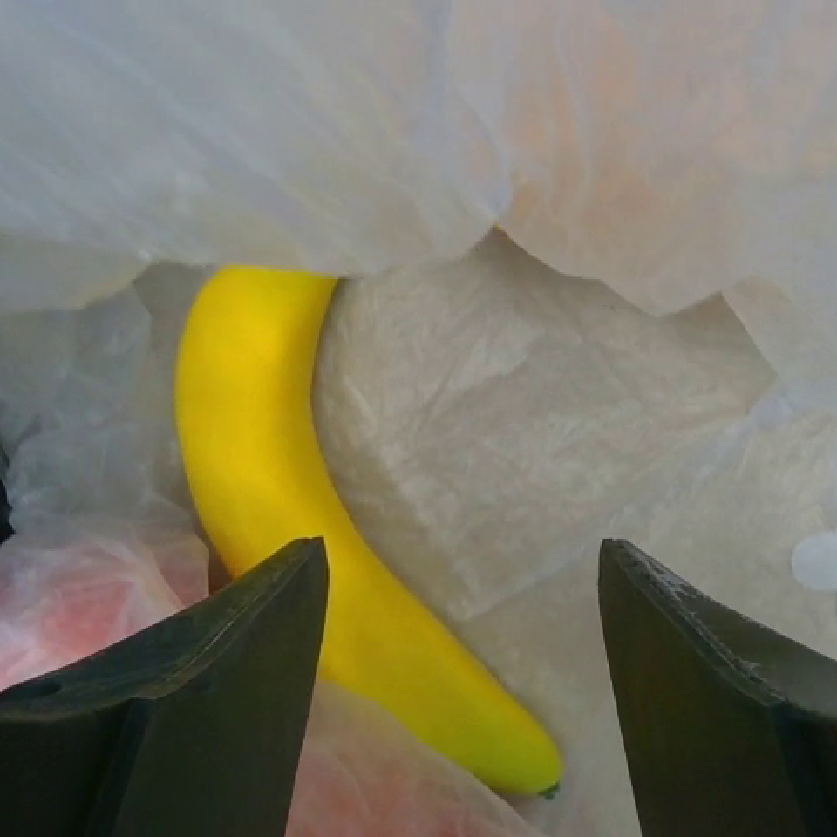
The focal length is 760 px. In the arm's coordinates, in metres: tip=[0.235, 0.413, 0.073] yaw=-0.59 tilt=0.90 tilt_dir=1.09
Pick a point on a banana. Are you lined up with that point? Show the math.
Banana: at (264, 492)
Going straight down, the gripper lands at: (491, 544)
Error right in the image ~ -0.054 m
Error up in the image ~ 0.013 m
Image right, in the arm's axes = (cos(yaw), sin(yaw)) = (cos(-0.59), sin(-0.59)) = (0.831, -0.556)
Image up, in the arm's axes = (-sin(yaw), cos(yaw)) = (0.556, 0.831)
Move = error right * image right + error up * image up = -0.054 * (0.831, -0.556) + 0.013 * (0.556, 0.831) = (-0.038, 0.041) m
New position = tip + move = (0.235, 0.413) + (-0.038, 0.041) = (0.197, 0.454) m
Distance to move = sqrt((-0.038)**2 + 0.041**2) = 0.056 m
Lined up (within 0.02 m)? 0.056 >= 0.02, so no
